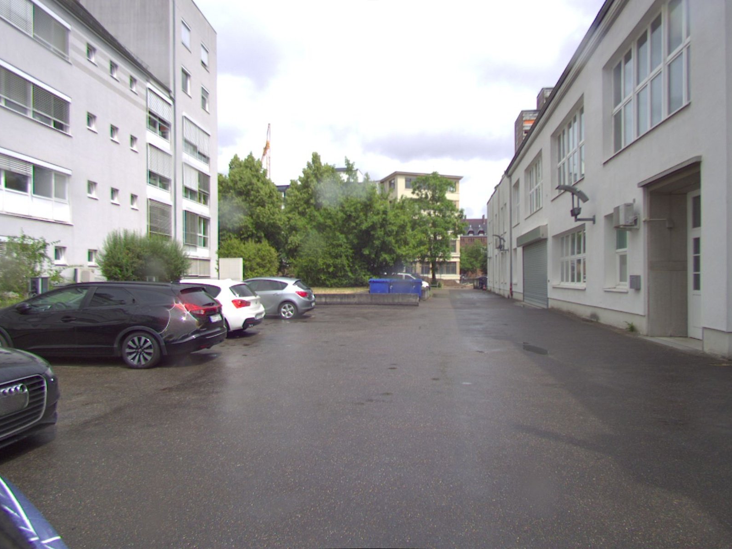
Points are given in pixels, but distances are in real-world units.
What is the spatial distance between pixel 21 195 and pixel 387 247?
1962cm

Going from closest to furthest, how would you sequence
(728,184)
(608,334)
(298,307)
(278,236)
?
1. (728,184)
2. (608,334)
3. (298,307)
4. (278,236)

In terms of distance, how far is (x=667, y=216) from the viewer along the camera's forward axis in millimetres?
10309

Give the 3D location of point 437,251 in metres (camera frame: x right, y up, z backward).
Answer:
(8.92, 2.82, -57.10)

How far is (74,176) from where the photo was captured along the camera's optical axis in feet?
66.1

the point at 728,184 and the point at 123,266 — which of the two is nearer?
the point at 728,184

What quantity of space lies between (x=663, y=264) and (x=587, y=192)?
513 cm

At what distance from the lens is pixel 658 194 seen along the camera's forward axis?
10.4m

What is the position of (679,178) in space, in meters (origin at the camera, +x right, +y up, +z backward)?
(6.45, 1.93, -9.26)

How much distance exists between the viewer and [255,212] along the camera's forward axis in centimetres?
4425

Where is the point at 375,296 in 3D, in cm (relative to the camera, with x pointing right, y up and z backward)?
(45, -98, -2121)

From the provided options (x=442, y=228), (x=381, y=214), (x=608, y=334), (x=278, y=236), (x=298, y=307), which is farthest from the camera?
(x=442, y=228)

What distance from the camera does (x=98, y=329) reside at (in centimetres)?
770

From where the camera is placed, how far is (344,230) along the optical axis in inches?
1286

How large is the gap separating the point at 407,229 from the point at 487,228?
1854cm

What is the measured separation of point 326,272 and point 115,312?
72.1 feet

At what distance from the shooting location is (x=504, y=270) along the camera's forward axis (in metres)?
35.9

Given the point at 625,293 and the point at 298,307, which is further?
the point at 298,307

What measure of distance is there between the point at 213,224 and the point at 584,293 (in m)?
28.2

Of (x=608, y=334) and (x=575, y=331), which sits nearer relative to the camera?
(x=608, y=334)

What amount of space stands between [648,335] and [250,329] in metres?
9.52

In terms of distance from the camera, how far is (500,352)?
9.31 metres

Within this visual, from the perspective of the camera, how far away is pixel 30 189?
17.9 metres
